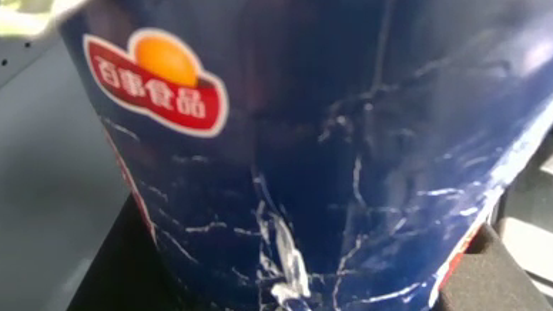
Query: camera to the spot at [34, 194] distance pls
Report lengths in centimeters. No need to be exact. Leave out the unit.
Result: 32
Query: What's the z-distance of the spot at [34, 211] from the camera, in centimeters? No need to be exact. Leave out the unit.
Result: 31
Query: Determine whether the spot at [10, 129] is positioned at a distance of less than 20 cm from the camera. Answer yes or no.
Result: no
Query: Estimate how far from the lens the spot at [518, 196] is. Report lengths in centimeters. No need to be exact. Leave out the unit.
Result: 50
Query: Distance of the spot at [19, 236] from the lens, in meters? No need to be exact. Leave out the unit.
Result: 0.30
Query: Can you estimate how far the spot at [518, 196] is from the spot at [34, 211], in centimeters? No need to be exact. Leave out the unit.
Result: 46
